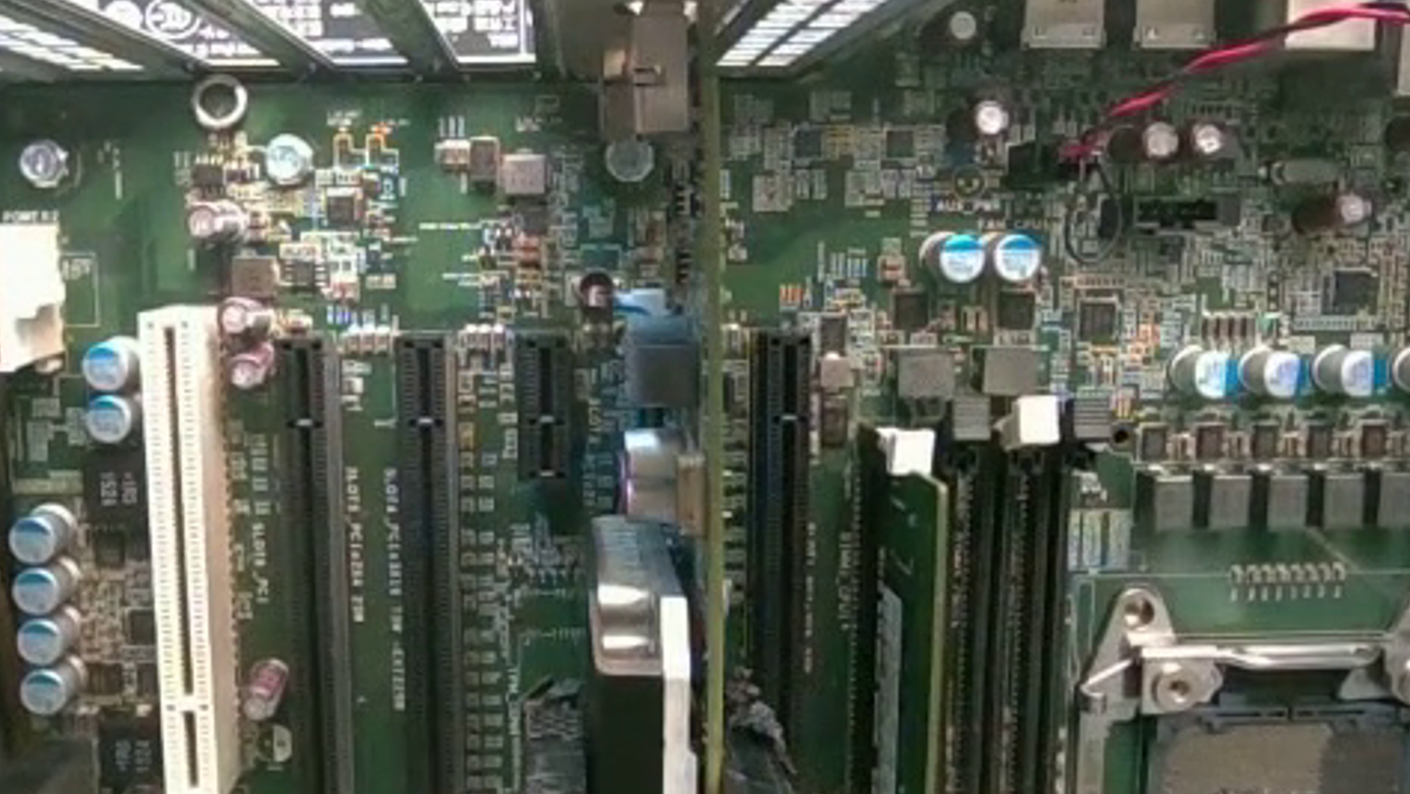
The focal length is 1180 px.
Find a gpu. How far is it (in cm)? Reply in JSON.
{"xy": [641, 688], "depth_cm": 13.1}
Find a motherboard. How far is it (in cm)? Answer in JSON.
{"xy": [533, 283], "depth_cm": 20.4}
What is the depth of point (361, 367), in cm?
20.5
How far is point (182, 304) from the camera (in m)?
0.20
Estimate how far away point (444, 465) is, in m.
0.20
